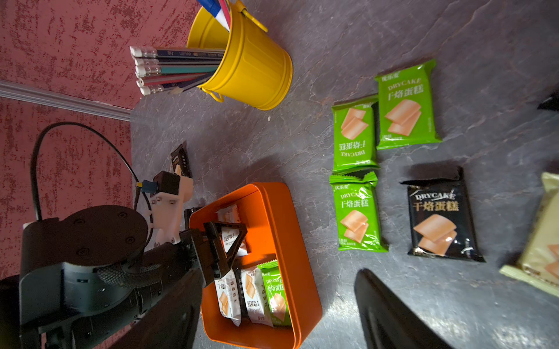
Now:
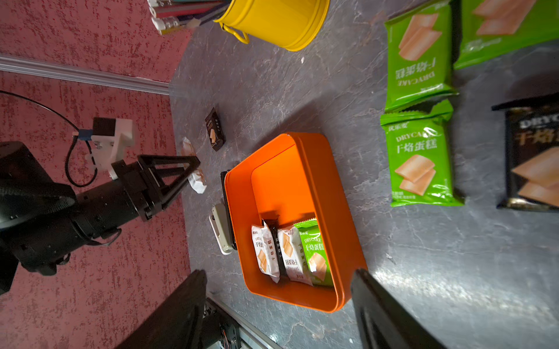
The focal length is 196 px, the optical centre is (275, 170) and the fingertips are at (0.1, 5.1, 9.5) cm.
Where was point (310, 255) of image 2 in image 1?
[272, 295]
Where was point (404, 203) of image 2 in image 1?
[348, 248]
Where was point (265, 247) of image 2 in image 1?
[227, 288]
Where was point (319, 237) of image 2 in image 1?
[280, 278]
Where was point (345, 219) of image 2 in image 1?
[302, 261]
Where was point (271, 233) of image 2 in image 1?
[234, 273]
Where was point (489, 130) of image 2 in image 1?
[400, 196]
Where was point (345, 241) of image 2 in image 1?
[302, 282]
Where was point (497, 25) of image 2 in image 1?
[399, 128]
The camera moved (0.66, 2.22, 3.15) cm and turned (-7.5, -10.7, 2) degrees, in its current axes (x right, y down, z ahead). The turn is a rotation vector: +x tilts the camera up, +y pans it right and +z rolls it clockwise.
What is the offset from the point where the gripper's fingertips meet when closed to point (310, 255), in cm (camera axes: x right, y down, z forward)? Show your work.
In image 1: (272, 295)
Lens distortion: small
Without the rotation = (272, 295) rotated by (7.5, 10.7, -2) degrees = (312, 263)
Disparity in y = 263 - 255 = 8 px, too small to triangulate
Depth by eye: about 26.3 cm
Right of the camera: about 4.7 cm
Down from the camera: about 10.6 cm
Offset = (right, down, depth) - fingertips = (4.7, 10.6, 26.3) - (0.1, 5.1, 9.5) = (4.6, 5.5, 16.8) cm
Between the fingers? no
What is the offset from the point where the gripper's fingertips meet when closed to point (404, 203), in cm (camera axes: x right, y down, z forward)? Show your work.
In image 1: (348, 248)
Lens distortion: small, but non-square pixels can throw off triangulation
Depth by eye: about 18.0 cm
Right of the camera: about 11.8 cm
Down from the camera: about 2.8 cm
Offset = (right, down, depth) - fingertips = (11.8, 2.8, 18.0) - (0.1, 5.1, 9.5) = (11.7, -2.3, 8.5) cm
Between the fingers? no
